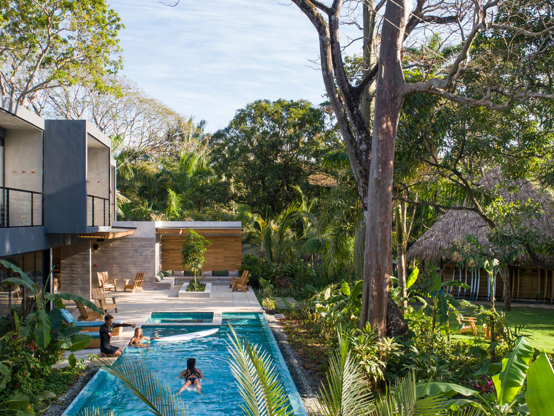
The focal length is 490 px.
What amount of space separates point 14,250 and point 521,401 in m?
10.2

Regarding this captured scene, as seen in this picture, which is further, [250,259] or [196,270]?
[250,259]

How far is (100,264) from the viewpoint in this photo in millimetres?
20870

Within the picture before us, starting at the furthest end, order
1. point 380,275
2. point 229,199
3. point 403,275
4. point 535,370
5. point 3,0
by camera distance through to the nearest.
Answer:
point 229,199 > point 3,0 > point 403,275 > point 380,275 > point 535,370

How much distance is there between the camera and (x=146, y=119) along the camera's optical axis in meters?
35.9

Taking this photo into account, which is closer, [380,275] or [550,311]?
[380,275]

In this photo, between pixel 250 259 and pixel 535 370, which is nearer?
pixel 535 370

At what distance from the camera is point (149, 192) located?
32367 mm

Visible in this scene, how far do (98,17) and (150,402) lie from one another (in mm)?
21106

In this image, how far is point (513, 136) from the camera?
1100 centimetres

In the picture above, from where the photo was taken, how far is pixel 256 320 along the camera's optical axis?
609 inches

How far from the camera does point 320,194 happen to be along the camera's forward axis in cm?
2744

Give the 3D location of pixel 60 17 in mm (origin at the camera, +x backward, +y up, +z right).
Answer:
(-20415, 8202, -9354)

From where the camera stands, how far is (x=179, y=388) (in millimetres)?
9606

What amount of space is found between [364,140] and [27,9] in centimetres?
1691

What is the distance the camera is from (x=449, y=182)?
12.6 meters

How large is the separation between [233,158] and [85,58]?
9343 mm

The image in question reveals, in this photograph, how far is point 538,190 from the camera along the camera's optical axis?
15682 mm

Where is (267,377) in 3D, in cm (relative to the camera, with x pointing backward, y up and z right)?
(-331, -113, -7)

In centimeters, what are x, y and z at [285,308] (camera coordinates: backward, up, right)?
(-1711, -346, 27)

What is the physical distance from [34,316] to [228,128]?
2036cm

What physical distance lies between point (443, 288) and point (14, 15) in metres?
21.4

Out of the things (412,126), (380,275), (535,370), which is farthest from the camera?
(412,126)
